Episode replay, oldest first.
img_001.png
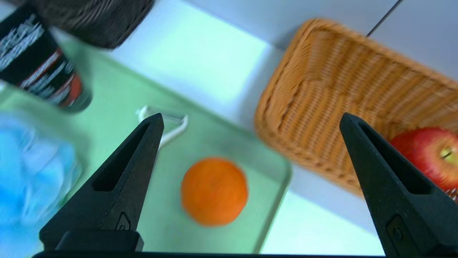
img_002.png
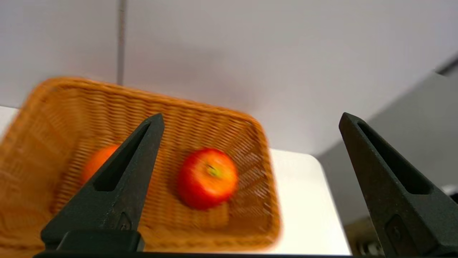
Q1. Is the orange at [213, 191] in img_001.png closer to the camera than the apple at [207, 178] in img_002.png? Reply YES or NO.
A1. YES.

